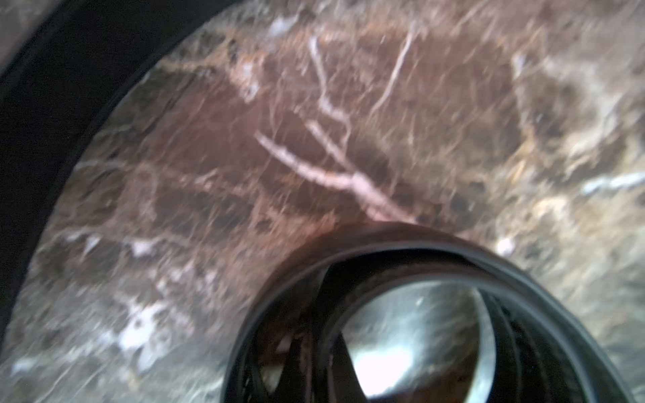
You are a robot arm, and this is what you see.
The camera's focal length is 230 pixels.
The range from the camera to the surface at [163, 131] is 0.099 metres.
The depth at the surface at [205, 125] is 0.099 metres.
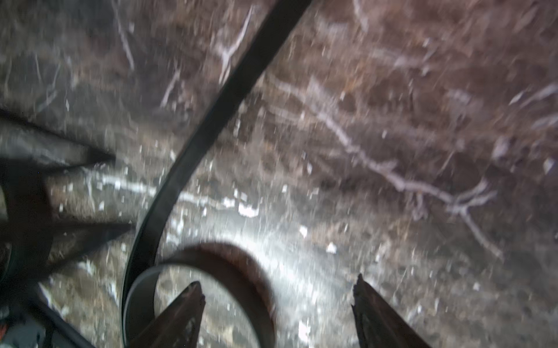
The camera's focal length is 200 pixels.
The range from the camera to the surface at [249, 291] is 0.189 metres.
The depth at the surface at [223, 84] is 0.191 metres.
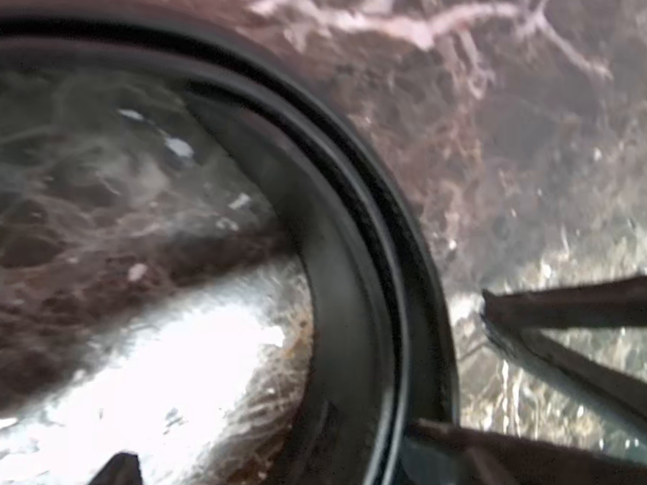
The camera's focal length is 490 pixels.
The range from the camera to the surface at [12, 260] is 0.102 metres.
The depth at the surface at [181, 351] is 0.125 metres.
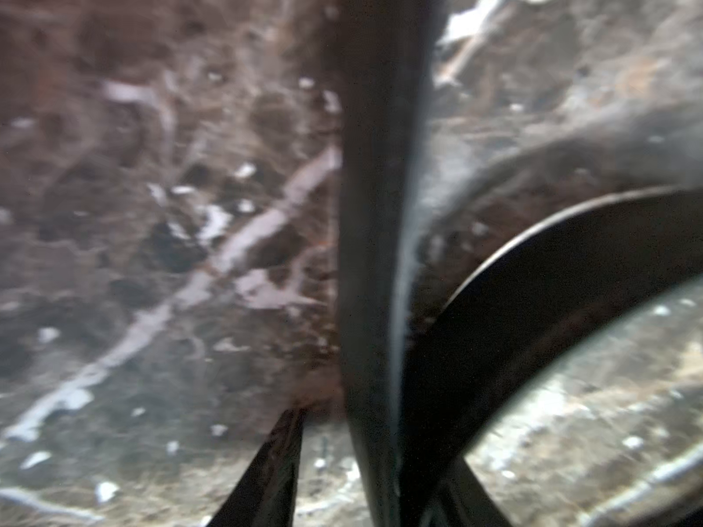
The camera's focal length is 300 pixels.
The range from the camera to the surface at [555, 138] is 0.076 metres.
The depth at the surface at [52, 380] is 0.088 metres.
